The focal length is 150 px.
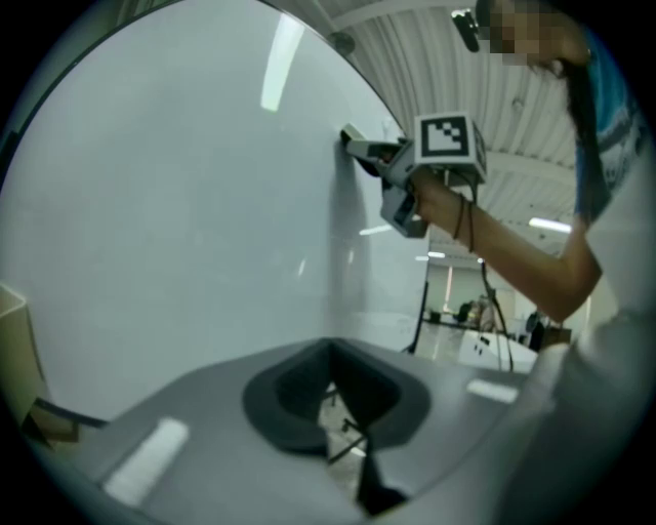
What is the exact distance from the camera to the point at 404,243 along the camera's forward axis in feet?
1.543

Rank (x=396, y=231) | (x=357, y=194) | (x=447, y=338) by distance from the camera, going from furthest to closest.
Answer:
(x=447, y=338)
(x=396, y=231)
(x=357, y=194)

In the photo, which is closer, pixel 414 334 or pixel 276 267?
pixel 276 267

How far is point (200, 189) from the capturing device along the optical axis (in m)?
0.126

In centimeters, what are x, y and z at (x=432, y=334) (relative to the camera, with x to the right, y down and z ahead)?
(289.5, 207.3, 370.5)

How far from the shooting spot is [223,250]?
0.490ft

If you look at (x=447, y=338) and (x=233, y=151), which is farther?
(x=447, y=338)

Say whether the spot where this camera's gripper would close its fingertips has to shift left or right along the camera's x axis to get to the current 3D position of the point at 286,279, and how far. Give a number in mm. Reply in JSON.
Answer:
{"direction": "left", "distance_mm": 67}

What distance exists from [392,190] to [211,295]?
0.258 m

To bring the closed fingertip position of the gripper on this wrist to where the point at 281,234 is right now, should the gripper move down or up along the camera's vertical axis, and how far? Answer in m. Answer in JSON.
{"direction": "up", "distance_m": 0.090}

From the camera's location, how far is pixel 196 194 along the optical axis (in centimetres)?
12.4

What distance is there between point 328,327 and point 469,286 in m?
6.747

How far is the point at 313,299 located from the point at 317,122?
30.7cm

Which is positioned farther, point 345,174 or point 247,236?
point 345,174

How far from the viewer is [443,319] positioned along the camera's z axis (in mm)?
4888

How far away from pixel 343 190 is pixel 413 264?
432 mm

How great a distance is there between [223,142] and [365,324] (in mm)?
411

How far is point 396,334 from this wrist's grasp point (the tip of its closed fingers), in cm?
48.3

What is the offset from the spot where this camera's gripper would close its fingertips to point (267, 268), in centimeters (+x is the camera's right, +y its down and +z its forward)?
(-8.7, -4.6, 7.4)

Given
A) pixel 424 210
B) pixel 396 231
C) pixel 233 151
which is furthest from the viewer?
pixel 396 231

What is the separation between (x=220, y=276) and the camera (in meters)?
0.148

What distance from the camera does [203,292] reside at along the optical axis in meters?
0.136

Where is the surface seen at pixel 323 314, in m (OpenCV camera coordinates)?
(-0.012, 0.088, 0.251)

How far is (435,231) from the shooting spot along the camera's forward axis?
3.824m

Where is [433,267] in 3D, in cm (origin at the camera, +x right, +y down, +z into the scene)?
(391.6, 18.9, 526.9)

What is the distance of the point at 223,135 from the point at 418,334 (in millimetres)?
982

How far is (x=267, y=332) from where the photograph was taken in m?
0.186
